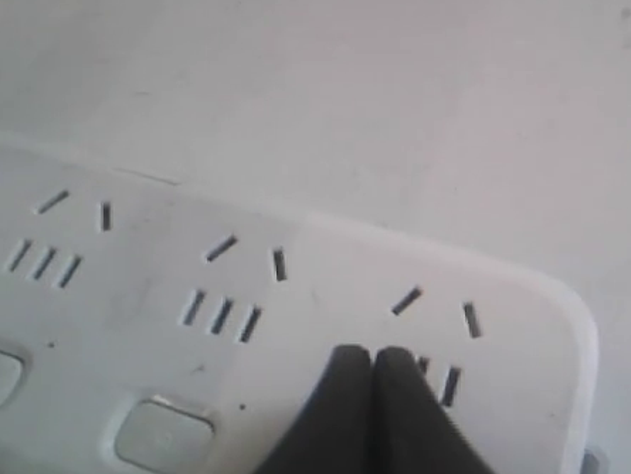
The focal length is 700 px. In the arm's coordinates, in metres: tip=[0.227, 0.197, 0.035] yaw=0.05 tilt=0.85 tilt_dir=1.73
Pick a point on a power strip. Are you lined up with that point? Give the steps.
Power strip: pixel (129, 332)
Where the gripper would land if lowered vertically: (386, 437)
Offset right in the image: about -0.046 m
Offset up in the image: about 0.015 m
Image right, in the arm's axes = (cos(yaw), sin(yaw)) = (cos(0.05), sin(0.05)) = (0.999, 0.050)
Image up, in the arm's axes = (-sin(yaw), cos(yaw)) = (-0.050, 0.999)
Move = offset right * image right + offset up * image up = -0.046 * (0.999, 0.050) + 0.015 * (-0.050, 0.999) = (-0.047, 0.013) m
Goal = tip + move = (0.227, 0.197) + (-0.047, 0.013) = (0.180, 0.210) m
Distance to move = sqrt((-0.047)^2 + 0.013^2) = 0.049 m
Lined up (within 0.02 m)? 0.049 >= 0.02, so no
